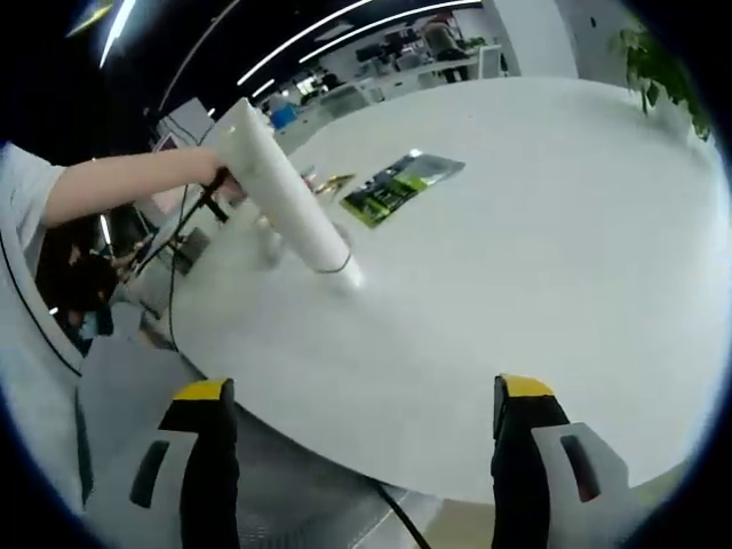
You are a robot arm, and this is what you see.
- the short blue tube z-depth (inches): No short blue tube in this image
